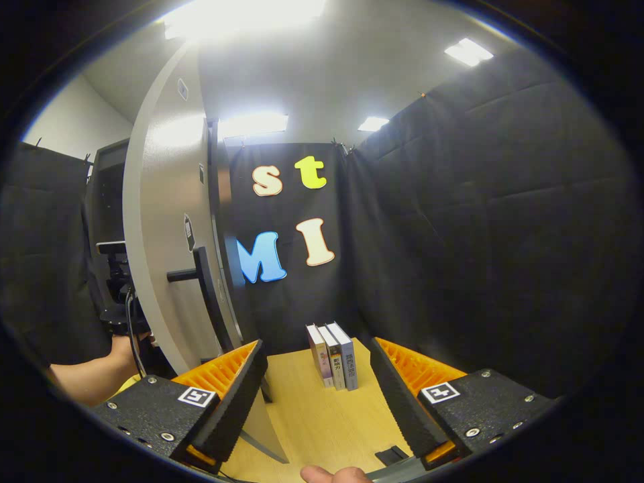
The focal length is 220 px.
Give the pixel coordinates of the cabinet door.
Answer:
(160, 221)

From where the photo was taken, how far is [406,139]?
859 millimetres

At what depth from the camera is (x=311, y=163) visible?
135.2 cm

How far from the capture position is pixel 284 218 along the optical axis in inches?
46.04

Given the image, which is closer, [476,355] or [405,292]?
[476,355]

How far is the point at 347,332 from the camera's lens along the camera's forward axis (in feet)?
3.537

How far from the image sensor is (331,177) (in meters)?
1.353

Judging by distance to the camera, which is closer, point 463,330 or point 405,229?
point 463,330

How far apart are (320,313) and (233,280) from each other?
0.712 meters

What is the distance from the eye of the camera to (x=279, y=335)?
959 millimetres

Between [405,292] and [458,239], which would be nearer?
[458,239]

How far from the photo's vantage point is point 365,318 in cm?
107.7

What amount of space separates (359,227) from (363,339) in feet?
2.364

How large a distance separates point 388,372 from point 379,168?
1.145 metres

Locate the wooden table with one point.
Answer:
(322, 416)

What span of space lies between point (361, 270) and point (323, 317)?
35.0 cm

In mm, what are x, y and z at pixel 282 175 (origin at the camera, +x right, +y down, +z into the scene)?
(-242, -469, 1263)

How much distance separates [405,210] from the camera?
3.086 feet

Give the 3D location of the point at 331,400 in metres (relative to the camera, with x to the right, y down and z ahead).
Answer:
(0.034, 0.569, 0.495)
